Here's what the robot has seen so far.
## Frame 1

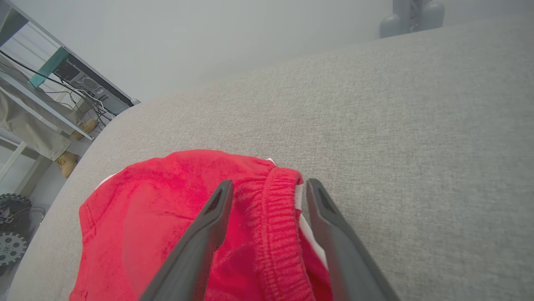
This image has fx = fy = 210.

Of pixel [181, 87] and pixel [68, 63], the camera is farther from pixel [68, 63].
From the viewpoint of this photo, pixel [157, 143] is 29 cm away.
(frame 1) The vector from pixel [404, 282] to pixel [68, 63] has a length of 164 cm.
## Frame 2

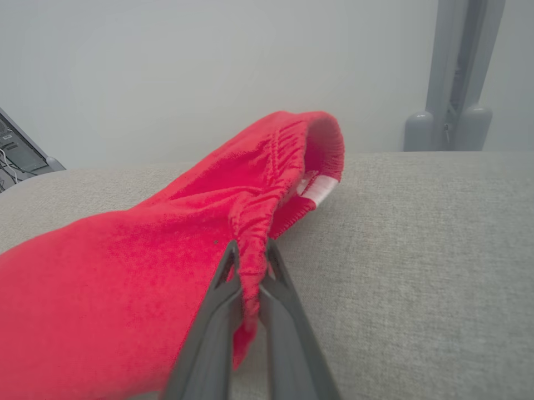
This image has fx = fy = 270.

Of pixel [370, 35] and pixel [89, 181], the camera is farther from pixel [370, 35].
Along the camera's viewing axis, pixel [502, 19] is 35 cm out.
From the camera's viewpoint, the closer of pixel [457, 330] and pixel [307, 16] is pixel [457, 330].
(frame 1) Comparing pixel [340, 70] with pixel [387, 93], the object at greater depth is pixel [340, 70].
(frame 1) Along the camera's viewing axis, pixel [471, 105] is 13 cm out.
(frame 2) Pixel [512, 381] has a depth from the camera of 9 cm.
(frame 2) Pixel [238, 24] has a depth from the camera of 42 cm.
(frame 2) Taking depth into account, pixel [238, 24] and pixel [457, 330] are 45 cm apart.
